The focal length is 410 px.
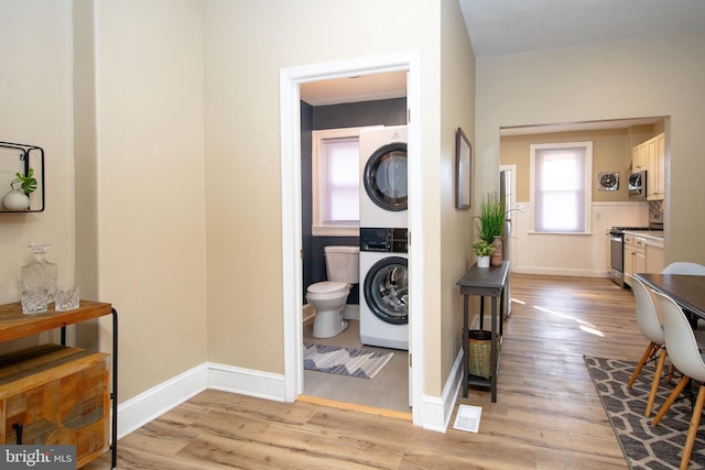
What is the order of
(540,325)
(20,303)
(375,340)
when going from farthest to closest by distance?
(540,325)
(375,340)
(20,303)

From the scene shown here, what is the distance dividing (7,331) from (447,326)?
7.07ft

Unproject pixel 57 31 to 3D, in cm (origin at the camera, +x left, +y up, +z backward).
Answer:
(149, 103, -210)

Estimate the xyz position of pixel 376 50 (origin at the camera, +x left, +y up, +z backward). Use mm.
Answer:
(-136, 1065, -2383)

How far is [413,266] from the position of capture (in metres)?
2.36

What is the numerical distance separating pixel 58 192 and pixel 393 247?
7.93ft

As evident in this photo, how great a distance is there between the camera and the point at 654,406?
8.43 feet

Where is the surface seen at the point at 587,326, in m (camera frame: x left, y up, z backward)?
(-2.53, -0.98, -4.45)

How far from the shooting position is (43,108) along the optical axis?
2037 millimetres

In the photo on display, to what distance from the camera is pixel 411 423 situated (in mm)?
2381

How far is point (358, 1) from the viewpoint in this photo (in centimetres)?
242

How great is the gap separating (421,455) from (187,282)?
5.67 ft

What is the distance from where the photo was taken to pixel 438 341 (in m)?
2.34

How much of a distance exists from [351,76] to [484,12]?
151 centimetres

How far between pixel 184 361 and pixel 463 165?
7.78ft

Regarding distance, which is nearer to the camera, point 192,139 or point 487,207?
point 192,139

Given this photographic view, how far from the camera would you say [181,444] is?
7.06ft

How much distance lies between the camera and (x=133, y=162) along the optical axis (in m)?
2.29

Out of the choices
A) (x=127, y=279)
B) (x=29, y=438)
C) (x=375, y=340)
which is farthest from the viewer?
(x=375, y=340)

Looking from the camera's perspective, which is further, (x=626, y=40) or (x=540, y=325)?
(x=540, y=325)

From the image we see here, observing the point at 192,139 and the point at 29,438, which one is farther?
the point at 192,139

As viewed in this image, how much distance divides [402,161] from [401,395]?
1.94 m

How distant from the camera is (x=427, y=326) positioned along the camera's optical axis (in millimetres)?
2354
